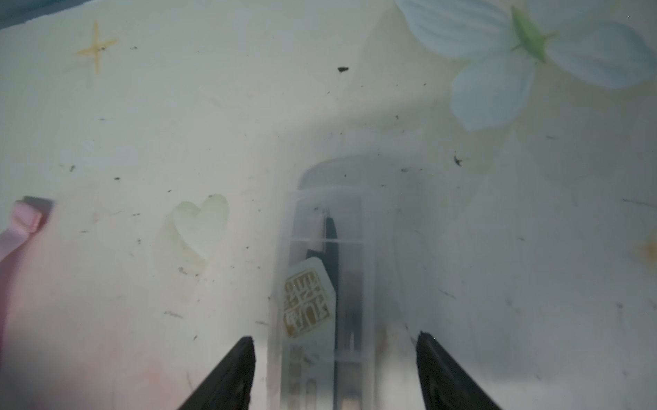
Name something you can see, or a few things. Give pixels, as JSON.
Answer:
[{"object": "slim clear plastic case", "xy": [333, 248]}]

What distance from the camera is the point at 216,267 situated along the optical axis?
4.95 inches

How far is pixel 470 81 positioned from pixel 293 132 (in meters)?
0.093

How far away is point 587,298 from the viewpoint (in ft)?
0.318

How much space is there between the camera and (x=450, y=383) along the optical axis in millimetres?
66

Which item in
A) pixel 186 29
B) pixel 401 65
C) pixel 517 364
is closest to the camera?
pixel 517 364

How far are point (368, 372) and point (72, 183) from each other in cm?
20.1

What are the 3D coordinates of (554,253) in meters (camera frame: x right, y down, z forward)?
(0.101, 0.020, 0.101)

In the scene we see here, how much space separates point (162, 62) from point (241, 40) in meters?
0.053

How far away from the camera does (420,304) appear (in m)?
0.107

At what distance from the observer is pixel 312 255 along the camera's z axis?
0.102 meters

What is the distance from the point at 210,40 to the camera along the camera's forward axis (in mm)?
147

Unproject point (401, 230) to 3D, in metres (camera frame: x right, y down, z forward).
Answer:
(0.036, 0.012, 0.113)

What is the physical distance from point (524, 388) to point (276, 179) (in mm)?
144

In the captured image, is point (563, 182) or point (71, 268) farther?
point (71, 268)

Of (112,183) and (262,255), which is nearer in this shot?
(262,255)

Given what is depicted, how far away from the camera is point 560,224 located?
0.103 meters

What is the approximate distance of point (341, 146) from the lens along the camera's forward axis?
0.407ft
